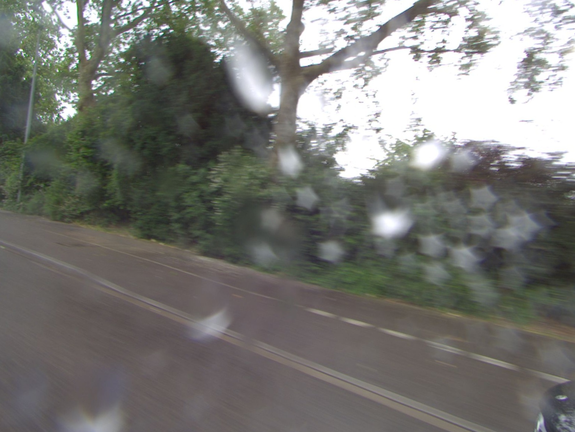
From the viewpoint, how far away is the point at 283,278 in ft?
30.7

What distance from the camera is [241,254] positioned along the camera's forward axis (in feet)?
34.5

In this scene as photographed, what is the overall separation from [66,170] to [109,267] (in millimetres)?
13321

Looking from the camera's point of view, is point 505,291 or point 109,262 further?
point 109,262

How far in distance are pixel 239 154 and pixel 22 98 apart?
65.3 ft

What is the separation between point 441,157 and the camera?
9421 mm

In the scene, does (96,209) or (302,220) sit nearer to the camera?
(302,220)

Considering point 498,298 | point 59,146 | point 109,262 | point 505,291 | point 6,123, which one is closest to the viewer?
point 498,298

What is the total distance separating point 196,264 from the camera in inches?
393

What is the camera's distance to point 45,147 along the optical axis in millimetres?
19238

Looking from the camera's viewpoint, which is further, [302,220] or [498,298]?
[302,220]

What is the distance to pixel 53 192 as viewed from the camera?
1790 centimetres

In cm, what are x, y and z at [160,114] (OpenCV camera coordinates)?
(-412, -318, 1230)

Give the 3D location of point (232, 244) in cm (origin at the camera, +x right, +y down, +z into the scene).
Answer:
(-156, 78, 1065)

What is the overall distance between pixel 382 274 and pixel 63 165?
52.7 ft

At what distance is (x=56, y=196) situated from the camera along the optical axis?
58.5ft

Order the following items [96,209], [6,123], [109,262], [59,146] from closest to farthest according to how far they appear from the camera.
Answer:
[109,262] → [96,209] → [59,146] → [6,123]

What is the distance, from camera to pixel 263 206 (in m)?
10.3

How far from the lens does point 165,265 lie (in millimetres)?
9326

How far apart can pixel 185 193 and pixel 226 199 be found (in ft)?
9.69

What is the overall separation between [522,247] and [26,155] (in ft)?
72.4

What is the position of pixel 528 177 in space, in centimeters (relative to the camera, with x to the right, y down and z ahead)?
(626, -96, 909)

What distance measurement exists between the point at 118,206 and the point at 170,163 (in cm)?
512
